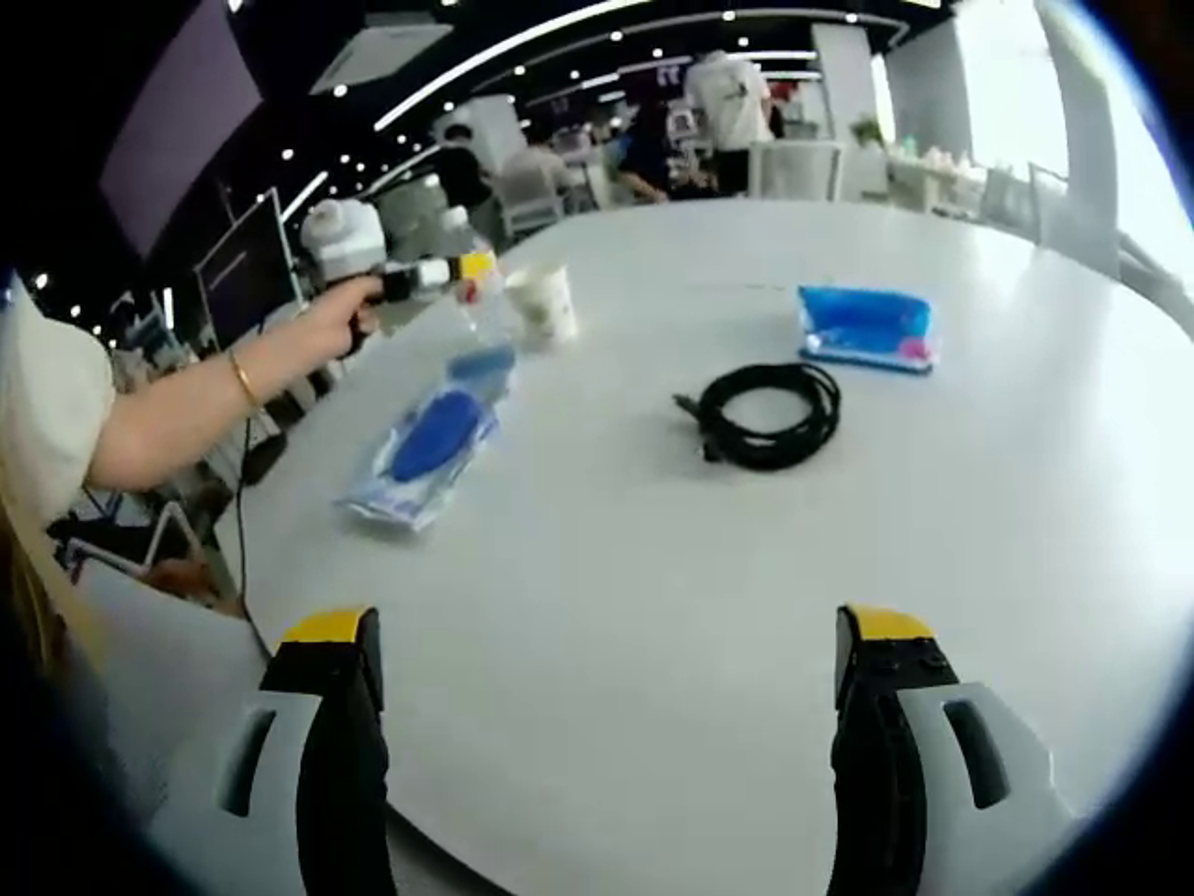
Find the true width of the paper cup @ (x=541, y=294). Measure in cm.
The width across the paper cup @ (x=541, y=294) works out to 5.4 cm.
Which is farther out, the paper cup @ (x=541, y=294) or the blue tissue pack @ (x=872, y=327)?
Measured from the camera, the farther of the paper cup @ (x=541, y=294) and the blue tissue pack @ (x=872, y=327) is the paper cup.
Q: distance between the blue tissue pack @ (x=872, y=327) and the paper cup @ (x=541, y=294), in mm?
The distance separating the blue tissue pack @ (x=872, y=327) and the paper cup @ (x=541, y=294) is roughly 317 mm.
